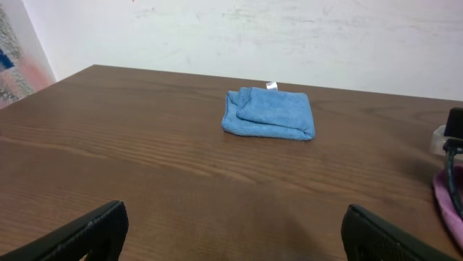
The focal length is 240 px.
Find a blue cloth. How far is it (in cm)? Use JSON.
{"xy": [265, 113], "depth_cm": 41.7}
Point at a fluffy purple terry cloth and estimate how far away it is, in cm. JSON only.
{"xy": [447, 205], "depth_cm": 28.2}
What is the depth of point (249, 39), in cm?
59.0
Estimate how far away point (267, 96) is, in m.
0.457
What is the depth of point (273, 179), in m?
0.325
